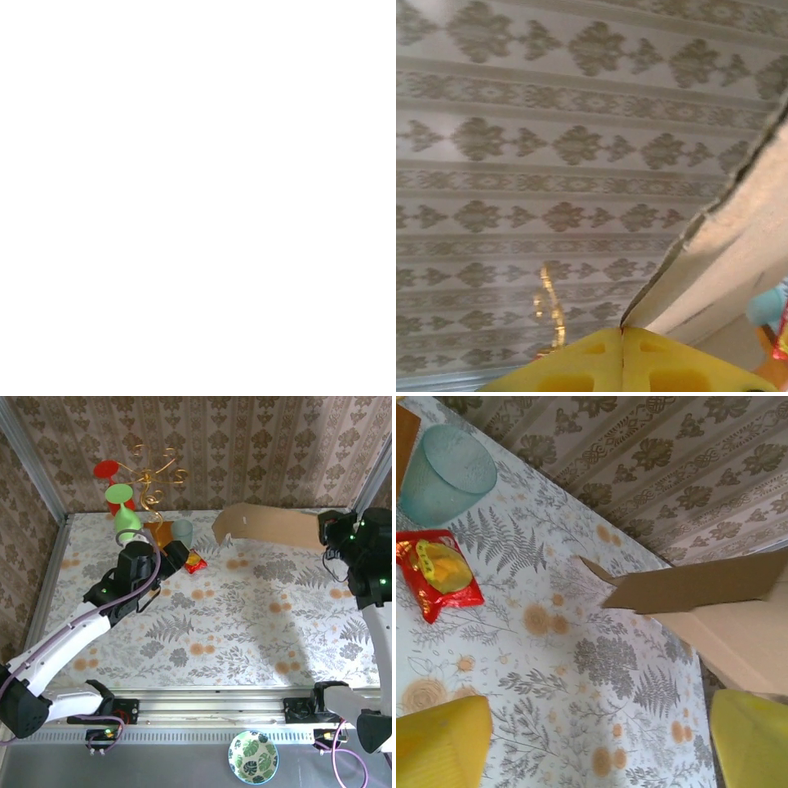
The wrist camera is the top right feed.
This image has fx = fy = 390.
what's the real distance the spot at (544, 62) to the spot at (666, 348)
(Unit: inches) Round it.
approximately 18 inches
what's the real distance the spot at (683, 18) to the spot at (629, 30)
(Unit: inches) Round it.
approximately 3 inches
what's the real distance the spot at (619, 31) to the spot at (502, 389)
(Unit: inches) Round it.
approximately 19 inches
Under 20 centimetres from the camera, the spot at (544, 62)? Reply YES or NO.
NO
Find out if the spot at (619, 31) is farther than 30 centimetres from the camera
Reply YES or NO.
YES
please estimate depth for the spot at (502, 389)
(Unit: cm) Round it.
approximately 7 centimetres
